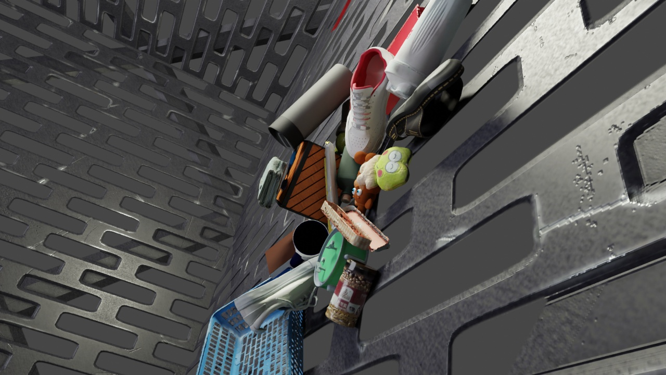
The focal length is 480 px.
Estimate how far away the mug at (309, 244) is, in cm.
107.1
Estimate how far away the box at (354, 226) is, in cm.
87.9
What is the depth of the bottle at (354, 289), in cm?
81.9
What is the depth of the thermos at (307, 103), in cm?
118.2
